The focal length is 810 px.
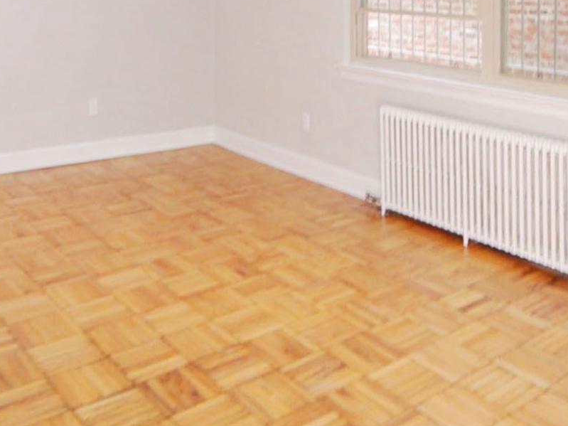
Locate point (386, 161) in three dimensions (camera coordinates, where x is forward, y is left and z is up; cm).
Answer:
(446, -56, 29)

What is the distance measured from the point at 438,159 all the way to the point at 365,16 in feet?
3.86

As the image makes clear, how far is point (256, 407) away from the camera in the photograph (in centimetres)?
256

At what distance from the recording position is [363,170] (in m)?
4.87

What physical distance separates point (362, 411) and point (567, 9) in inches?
86.7

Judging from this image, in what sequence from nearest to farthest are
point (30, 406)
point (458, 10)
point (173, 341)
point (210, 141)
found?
1. point (30, 406)
2. point (173, 341)
3. point (458, 10)
4. point (210, 141)

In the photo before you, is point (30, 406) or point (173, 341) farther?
point (173, 341)

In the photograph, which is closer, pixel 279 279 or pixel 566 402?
pixel 566 402

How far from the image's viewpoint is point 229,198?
4.81m

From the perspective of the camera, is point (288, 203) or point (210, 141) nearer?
point (288, 203)

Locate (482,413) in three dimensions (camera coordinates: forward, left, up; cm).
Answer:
(256, -60, -61)

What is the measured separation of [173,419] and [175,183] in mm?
2757

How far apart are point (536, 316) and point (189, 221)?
1894mm

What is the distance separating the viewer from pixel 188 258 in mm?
3817

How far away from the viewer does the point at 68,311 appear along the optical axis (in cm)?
322

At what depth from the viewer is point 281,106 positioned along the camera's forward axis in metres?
5.48

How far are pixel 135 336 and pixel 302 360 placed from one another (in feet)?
2.10

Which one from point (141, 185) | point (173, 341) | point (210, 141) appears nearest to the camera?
point (173, 341)

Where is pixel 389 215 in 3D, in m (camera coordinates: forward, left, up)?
(4.53, -0.58, 0.00)

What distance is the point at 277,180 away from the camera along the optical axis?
5.23m

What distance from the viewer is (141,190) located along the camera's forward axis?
4943 millimetres

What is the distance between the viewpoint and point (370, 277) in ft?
11.9

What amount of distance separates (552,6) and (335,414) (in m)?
2.29
